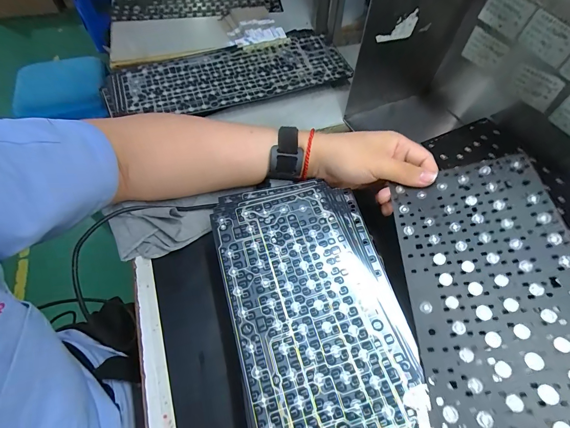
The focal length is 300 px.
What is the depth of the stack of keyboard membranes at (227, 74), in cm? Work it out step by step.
Edges: (105, 103), (342, 56)
Real span ~ 37.9 cm
Span in the image = sqrt((342 - 105)**2 + (103 - 56)**2) = 242 px
Depth = focal length * real span / span in the image = 300 * 37.9 / 242 = 47.0 cm
